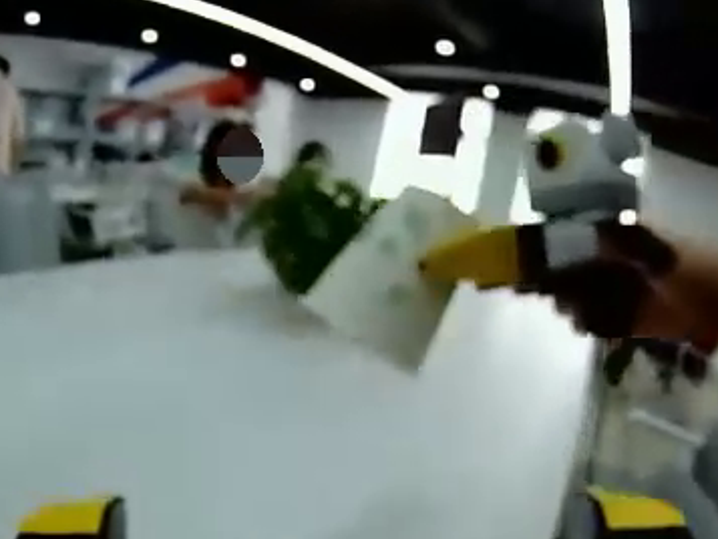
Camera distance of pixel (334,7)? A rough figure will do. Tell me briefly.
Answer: The distance between the lens and pixel (334,7) is 3.8m.
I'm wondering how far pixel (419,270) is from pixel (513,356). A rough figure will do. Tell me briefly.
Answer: Pixel (513,356) and pixel (419,270) are 0.8m apart.
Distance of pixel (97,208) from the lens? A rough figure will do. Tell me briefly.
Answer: From the lens, pixel (97,208) is about 2.3m away.
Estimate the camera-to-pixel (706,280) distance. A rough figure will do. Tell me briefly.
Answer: Pixel (706,280) lies at roughly 0.2m from the camera.
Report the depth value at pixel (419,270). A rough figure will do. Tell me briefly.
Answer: Pixel (419,270) sits 0.2m from the camera.
